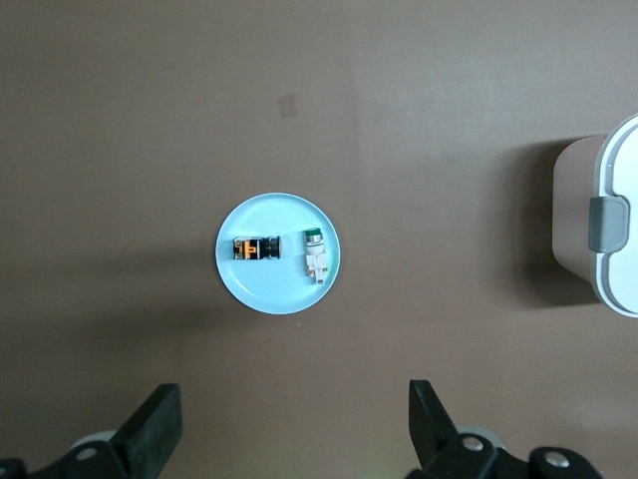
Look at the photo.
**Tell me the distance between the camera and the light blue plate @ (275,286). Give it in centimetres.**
The light blue plate @ (275,286) sits about 60.0 cm away.

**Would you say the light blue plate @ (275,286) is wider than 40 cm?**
No

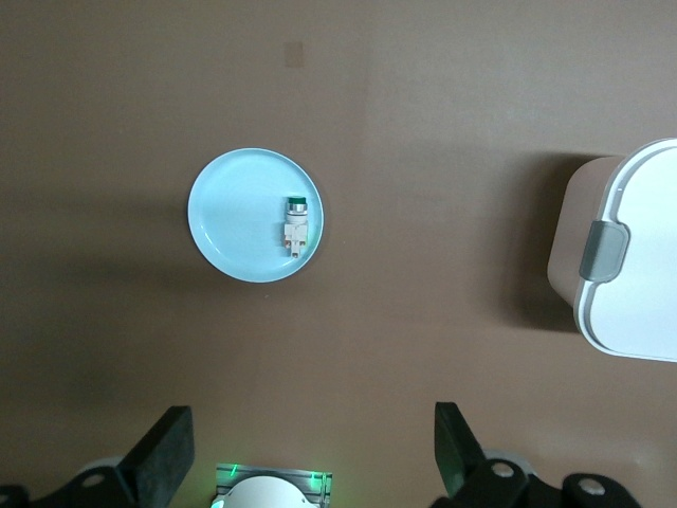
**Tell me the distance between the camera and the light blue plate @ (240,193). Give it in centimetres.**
The light blue plate @ (240,193) sits about 56.5 cm away.

